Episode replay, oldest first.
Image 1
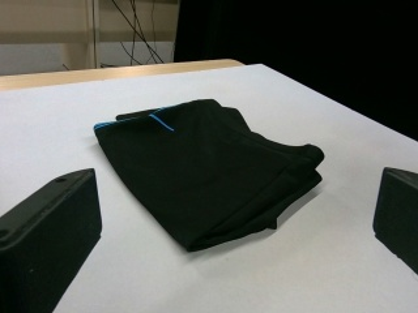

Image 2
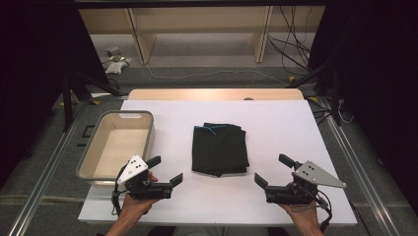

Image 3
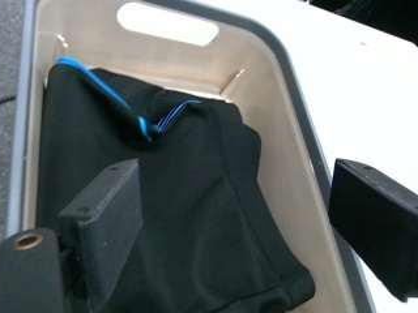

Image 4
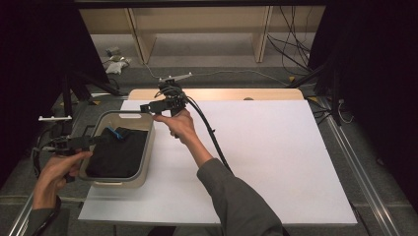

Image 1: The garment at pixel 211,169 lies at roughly 11.6 inches from the camera.
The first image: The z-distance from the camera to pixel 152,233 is 9.6 inches.
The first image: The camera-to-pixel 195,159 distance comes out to 12.0 inches.
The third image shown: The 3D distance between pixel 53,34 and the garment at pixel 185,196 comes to 5.9 inches.
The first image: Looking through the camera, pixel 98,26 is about 59.6 inches away.
